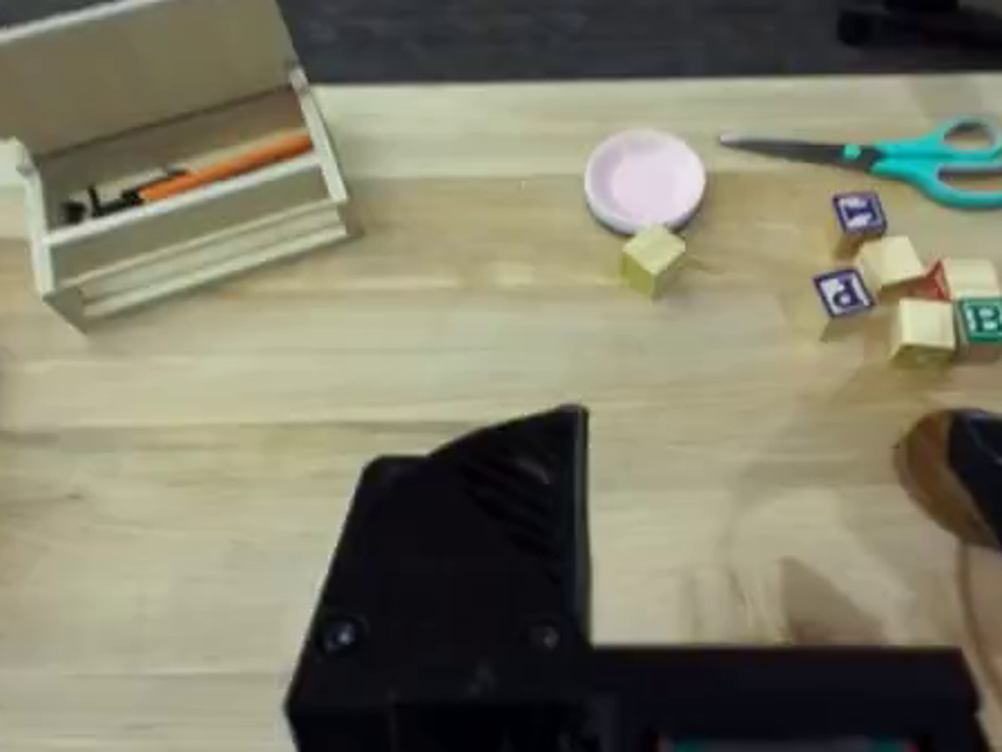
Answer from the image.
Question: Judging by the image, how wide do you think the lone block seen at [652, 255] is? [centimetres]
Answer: 3.6 cm

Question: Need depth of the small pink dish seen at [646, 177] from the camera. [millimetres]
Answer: 559 mm

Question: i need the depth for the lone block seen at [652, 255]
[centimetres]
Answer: 49.9 cm

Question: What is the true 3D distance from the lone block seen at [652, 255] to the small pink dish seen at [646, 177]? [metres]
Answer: 0.086 m

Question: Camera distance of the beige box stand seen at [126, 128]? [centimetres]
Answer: 53.6 cm

